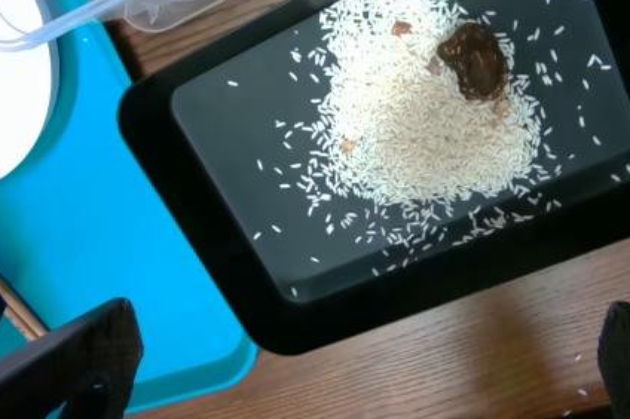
Fingertips to the black tray near (198,130): how far?
A. 23 cm
B. 11 cm
A
